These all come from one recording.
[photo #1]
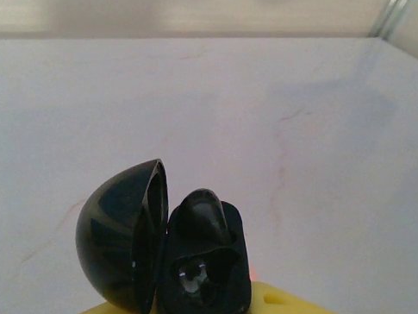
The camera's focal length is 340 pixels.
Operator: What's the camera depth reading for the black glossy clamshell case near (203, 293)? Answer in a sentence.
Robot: The camera is 2.8 in from the black glossy clamshell case near (203, 293).
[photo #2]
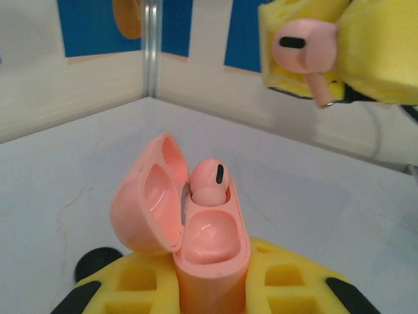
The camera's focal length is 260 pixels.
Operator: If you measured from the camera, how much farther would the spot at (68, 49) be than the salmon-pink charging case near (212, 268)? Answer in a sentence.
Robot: It's 19.5 in deeper.
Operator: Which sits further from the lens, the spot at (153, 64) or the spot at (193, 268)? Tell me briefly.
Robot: Looks like the spot at (153, 64).
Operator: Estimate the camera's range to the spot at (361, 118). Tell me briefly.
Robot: 23.7 in, roughly.
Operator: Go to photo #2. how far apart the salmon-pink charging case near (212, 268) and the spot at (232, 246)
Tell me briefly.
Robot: Looks like 0.4 in.
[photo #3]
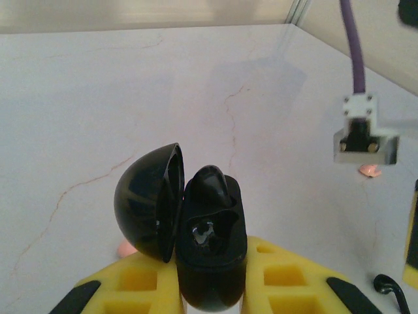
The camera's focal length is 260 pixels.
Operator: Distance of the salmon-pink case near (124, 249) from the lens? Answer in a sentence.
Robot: Its depth is about 7.1 in.
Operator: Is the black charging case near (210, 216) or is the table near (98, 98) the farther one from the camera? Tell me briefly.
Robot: The table, I'd say.
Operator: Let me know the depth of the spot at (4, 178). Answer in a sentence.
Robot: It's 8.2 in away.
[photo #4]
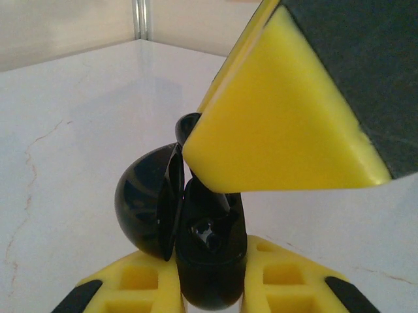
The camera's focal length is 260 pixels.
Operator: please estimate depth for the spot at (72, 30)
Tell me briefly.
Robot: Around 22.0 in.
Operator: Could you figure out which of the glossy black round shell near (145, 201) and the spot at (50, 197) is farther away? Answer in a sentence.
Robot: That would be the spot at (50, 197).
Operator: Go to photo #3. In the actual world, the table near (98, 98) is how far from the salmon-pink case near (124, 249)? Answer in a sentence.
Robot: The distance is about 7.8 in.
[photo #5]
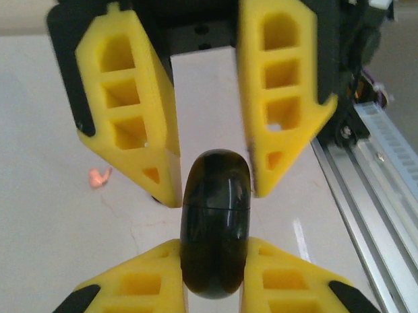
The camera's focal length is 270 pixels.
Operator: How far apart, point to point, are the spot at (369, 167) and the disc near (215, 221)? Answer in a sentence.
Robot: I get 12.9 in.
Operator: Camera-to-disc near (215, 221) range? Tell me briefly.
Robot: Looks like 2.7 in.
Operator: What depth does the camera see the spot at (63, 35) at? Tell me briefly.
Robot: Maybe 3.0 in.
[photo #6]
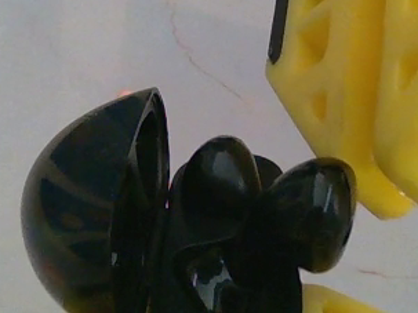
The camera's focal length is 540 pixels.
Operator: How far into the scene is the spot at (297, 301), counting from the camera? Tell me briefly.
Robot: Somewhere near 2.9 in.
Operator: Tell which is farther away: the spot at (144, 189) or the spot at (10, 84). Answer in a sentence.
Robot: My answer is the spot at (10, 84).
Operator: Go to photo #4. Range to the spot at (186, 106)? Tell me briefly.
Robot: Looks like 14.9 in.
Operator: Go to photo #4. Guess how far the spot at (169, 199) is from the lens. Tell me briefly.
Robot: Maybe 2.9 in.
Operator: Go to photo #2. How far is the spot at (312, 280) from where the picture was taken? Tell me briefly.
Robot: About 2.4 in from the camera.
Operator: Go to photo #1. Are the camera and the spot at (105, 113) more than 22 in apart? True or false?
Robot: false
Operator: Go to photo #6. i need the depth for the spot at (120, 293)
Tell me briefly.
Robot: 2.8 in.
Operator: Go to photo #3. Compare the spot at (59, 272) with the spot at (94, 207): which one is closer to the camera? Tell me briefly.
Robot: The spot at (59, 272).
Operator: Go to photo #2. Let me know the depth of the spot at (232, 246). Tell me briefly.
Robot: Estimated at 2.8 in.
